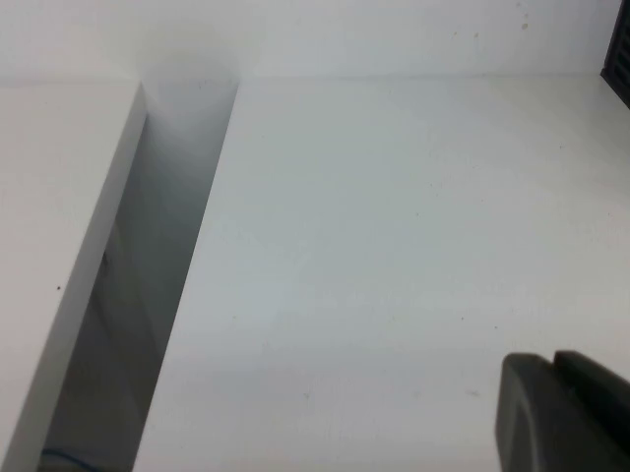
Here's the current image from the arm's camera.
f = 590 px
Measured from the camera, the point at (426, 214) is 42.2cm away.
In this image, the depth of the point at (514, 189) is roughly 44.3cm.
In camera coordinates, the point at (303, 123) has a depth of 52.5cm.
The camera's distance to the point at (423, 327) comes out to 34.2cm.
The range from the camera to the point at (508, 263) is 38.2cm.
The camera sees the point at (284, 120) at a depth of 52.9cm.
